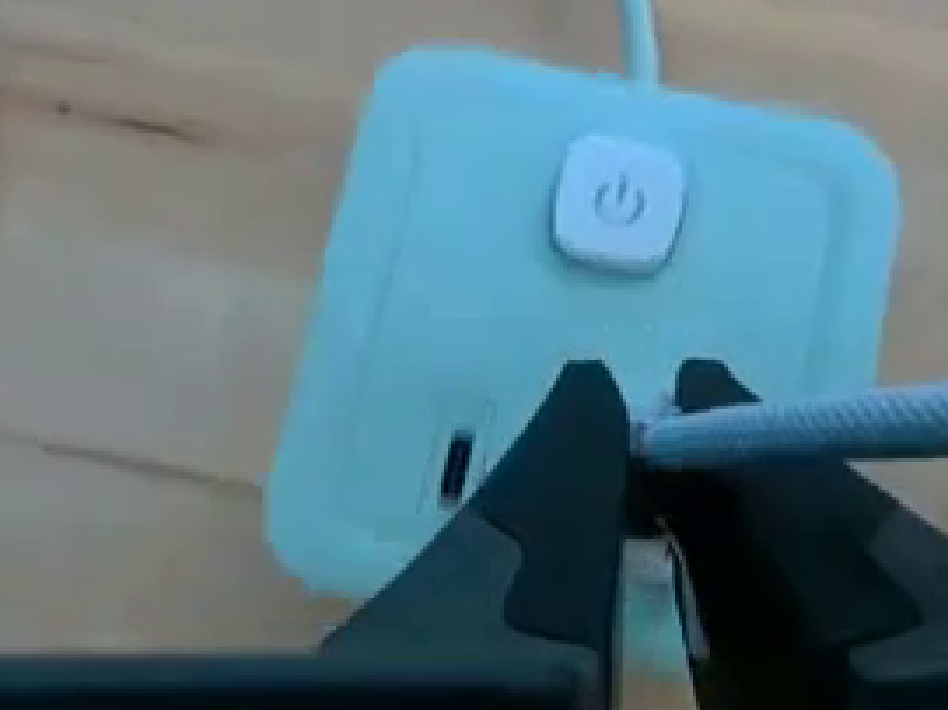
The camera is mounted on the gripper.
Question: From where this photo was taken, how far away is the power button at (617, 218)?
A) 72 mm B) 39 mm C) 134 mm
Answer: C

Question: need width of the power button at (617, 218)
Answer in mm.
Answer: 14 mm.

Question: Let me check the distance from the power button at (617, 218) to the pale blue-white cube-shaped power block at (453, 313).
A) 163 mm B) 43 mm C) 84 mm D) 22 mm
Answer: D

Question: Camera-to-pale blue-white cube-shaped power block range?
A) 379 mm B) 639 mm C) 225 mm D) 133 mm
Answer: D

